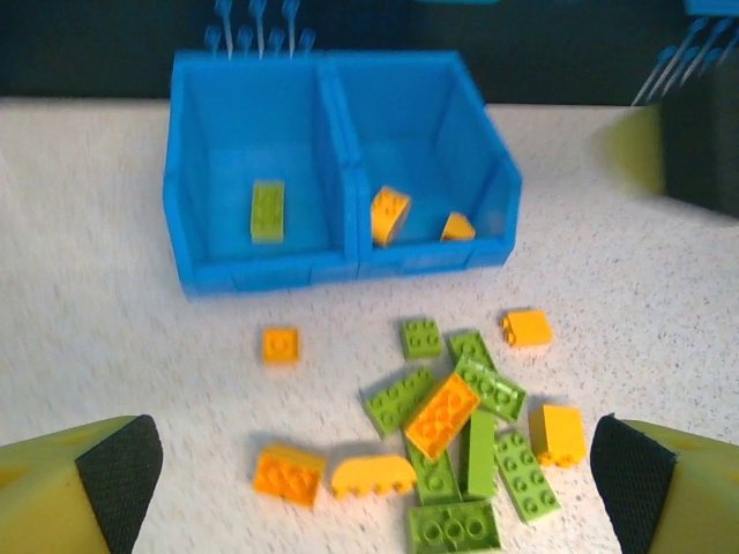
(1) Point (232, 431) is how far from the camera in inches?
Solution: From where the picture was taken, point (232, 431) is about 14.2 in away.
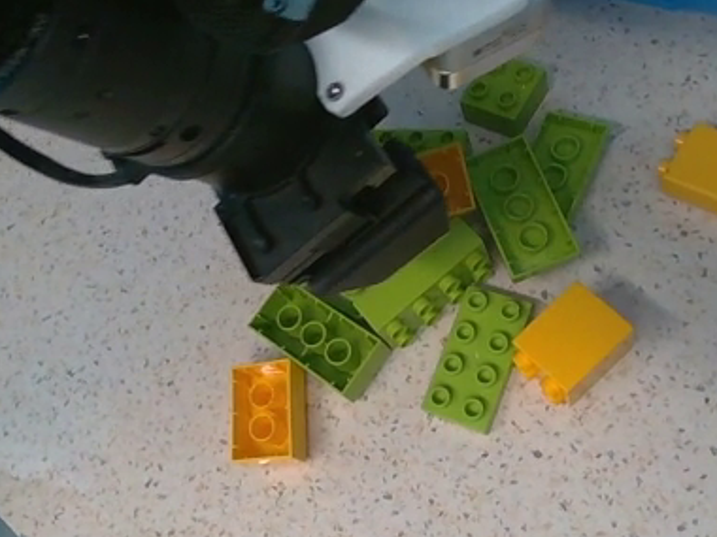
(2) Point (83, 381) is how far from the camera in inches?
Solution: From where the picture was taken, point (83, 381) is about 16.2 in away.
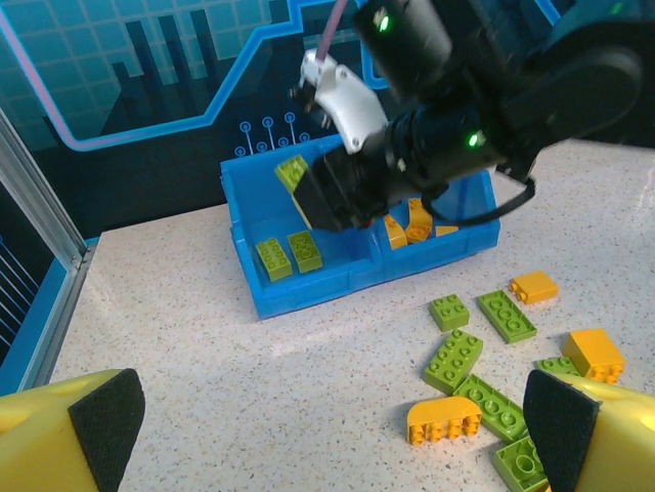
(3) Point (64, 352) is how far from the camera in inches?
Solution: From where the picture was taken, point (64, 352) is about 18.9 in away.
